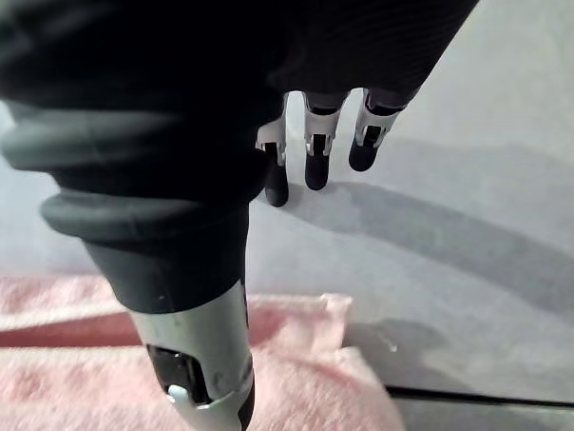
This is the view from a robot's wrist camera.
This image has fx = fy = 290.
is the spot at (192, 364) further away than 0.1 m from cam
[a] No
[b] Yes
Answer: a
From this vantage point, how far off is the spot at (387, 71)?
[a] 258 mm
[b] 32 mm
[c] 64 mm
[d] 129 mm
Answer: c
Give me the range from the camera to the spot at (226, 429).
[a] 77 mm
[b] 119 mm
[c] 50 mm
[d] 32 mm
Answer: a
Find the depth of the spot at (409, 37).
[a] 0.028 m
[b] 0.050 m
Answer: b
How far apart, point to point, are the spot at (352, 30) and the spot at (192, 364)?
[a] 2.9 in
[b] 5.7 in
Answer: a
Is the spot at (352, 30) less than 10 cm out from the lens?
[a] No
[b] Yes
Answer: b
